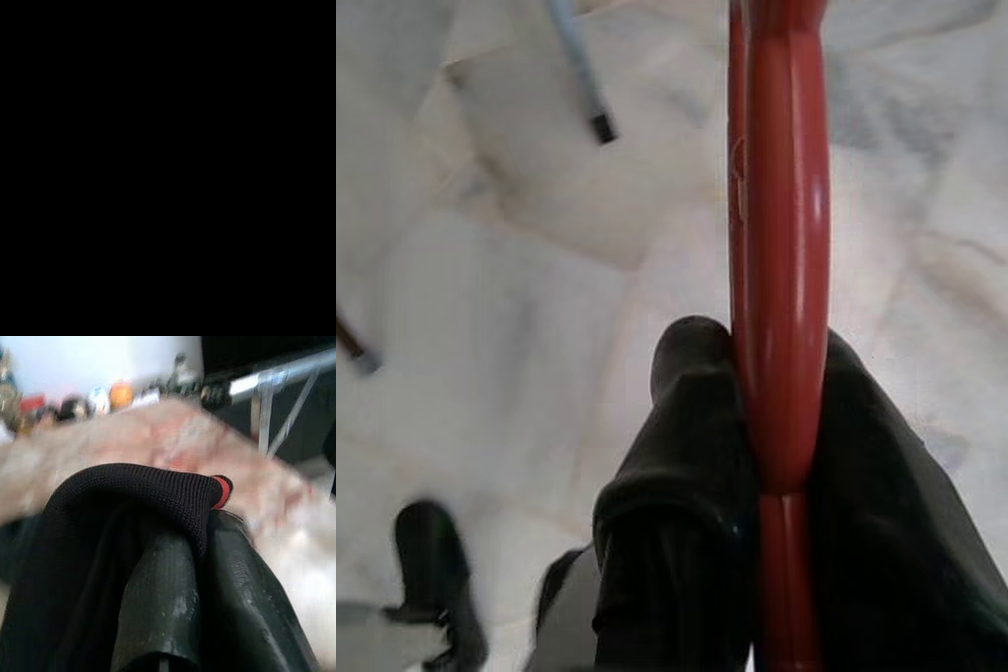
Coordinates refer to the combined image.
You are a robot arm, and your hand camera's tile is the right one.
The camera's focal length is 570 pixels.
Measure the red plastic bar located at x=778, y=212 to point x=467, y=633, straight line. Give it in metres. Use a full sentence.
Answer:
The distance from the red plastic bar located at x=778, y=212 to point x=467, y=633 is 0.633 m.
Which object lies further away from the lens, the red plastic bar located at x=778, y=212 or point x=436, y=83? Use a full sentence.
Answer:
Looking at the red plastic bar located at x=778, y=212 and point x=436, y=83, the one further back is point x=436, y=83.
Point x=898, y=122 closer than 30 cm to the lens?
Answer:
no
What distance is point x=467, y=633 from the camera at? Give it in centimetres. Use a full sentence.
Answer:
The estimated depth of point x=467, y=633 from the camera is 56.5 cm.
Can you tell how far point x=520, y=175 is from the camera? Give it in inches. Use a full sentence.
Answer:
Point x=520, y=175 is at a depth of 25.4 in.
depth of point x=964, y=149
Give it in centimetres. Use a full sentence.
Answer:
Point x=964, y=149 lies at roughly 63.6 cm from the camera.
